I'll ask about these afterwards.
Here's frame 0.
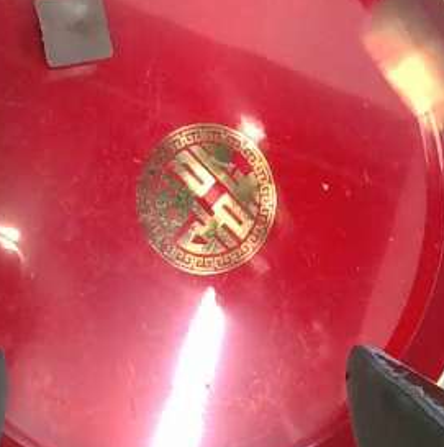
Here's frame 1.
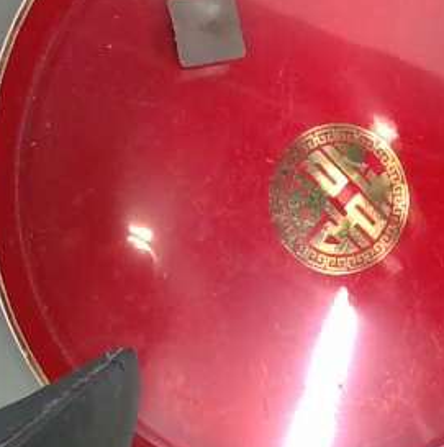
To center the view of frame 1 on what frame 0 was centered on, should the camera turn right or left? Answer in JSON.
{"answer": "right"}
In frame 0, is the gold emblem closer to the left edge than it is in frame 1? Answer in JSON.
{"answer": "yes"}
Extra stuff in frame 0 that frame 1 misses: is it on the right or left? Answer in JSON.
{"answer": "right"}
